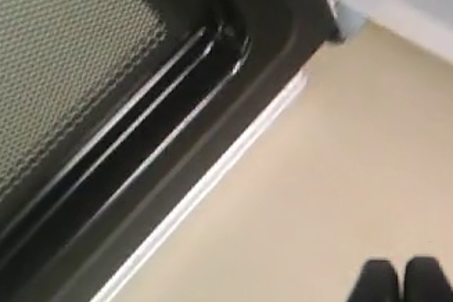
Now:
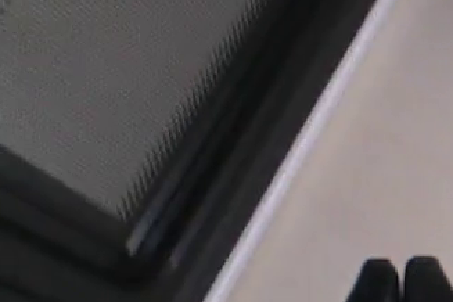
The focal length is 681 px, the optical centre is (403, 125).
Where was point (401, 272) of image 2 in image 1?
on the gripper
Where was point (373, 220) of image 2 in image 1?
out of view
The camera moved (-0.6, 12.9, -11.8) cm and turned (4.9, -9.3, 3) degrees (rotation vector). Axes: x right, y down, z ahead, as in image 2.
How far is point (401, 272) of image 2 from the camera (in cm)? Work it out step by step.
In image 1: it moves with the camera, so can't triangulate
Depth by eye ≈ 32.4 cm
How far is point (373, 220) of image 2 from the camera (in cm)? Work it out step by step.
In image 1: out of view, so can't triangulate
Depth by eye ≈ 36.6 cm
